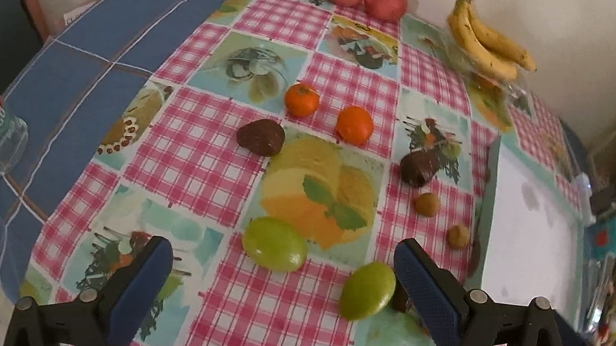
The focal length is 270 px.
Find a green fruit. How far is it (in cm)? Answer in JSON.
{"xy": [272, 243], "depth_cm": 18.6}
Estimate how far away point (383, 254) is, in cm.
22.0
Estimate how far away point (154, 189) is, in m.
0.224
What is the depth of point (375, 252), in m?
0.221
